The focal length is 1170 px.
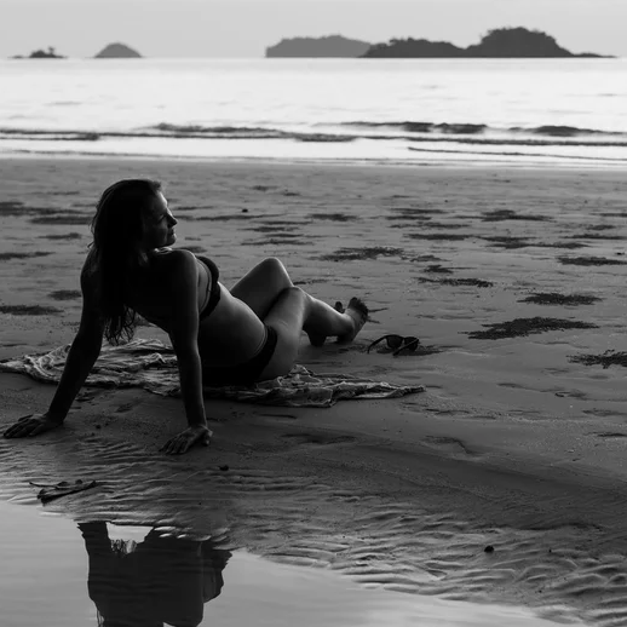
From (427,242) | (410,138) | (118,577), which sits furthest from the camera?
(410,138)

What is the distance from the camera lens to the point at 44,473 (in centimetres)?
487

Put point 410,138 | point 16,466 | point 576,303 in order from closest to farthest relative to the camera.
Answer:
point 16,466 < point 576,303 < point 410,138

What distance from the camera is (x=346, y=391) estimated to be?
5725 millimetres

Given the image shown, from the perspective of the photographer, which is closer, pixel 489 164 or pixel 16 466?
pixel 16 466

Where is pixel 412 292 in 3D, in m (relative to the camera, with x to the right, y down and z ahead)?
(0.71, -0.15, 8.38)

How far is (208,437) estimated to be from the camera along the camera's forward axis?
5153 mm

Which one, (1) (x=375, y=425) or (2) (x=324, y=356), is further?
(2) (x=324, y=356)

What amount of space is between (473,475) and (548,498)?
1.21ft

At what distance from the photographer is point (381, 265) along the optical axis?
955cm

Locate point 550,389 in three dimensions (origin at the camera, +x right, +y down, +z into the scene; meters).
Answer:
(1.18, 0.38, 5.85)

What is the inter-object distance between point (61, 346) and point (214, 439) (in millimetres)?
1919

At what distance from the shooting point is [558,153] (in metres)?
27.5

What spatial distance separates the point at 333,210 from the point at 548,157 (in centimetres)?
1323

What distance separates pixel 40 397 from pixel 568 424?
2660 millimetres

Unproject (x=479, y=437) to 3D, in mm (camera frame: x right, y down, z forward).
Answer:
(721, 537, 5068)

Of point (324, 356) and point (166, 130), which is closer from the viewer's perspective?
point (324, 356)

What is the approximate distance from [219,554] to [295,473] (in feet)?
2.73

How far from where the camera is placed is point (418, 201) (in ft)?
47.8

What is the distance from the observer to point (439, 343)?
22.6ft

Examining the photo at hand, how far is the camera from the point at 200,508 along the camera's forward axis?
4405 millimetres

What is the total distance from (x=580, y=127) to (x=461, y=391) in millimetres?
31777

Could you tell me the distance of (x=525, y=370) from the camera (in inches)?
244
